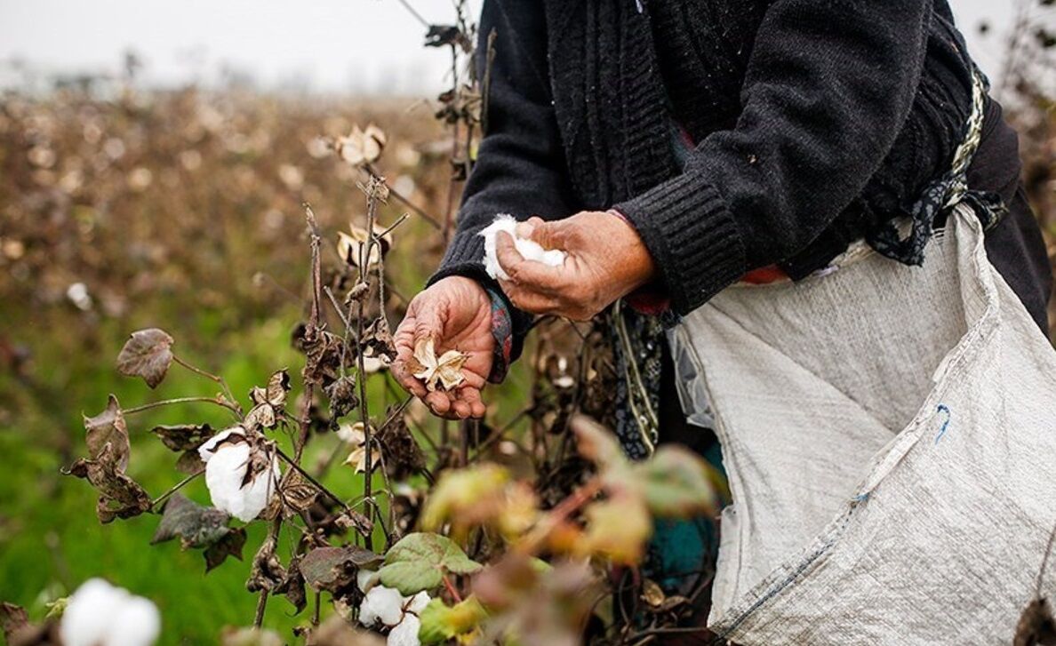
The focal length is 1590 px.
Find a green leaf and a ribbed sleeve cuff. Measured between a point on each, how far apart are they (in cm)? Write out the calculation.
Green leaf: at (423, 562), depth ≈ 114.6 cm
Ribbed sleeve cuff: at (689, 239), depth ≈ 124.8 cm
Gap in the image plane ≈ 31.2 cm
Depth gap = 124.8 - 114.6 = 10.2 cm
Total distance = sqrt(gap in the image plane^2 + depth gap^2) = sqrt(31.2^2 + 10.2^2) = 32.8 cm
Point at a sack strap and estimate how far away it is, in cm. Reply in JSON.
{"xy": [944, 195], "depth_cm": 137.4}
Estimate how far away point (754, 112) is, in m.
1.28
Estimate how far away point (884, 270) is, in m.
1.40
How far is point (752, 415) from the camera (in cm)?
144.6
